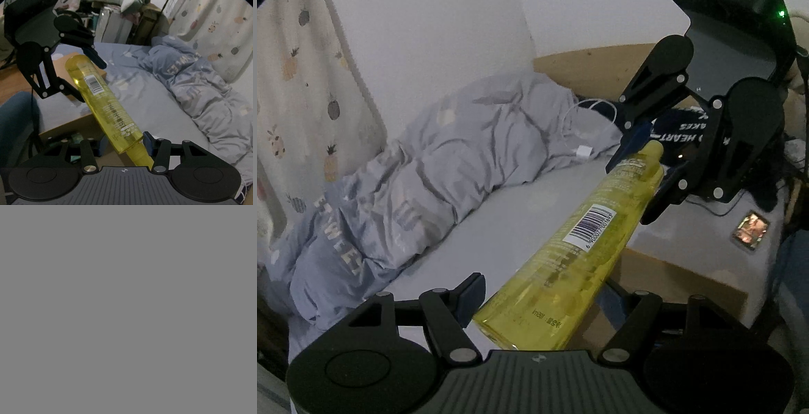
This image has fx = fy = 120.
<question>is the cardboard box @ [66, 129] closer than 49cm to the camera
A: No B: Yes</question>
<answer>B</answer>
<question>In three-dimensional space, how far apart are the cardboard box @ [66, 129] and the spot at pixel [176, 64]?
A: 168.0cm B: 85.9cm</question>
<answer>B</answer>
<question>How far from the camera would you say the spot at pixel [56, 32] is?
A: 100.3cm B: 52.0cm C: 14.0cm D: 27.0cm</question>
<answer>C</answer>
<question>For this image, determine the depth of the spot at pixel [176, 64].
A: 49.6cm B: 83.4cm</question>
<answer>B</answer>
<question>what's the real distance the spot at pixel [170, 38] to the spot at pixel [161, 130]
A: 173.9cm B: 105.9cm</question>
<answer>B</answer>
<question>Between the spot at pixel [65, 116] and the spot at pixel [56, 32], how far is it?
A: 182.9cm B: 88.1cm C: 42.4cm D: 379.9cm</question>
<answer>C</answer>
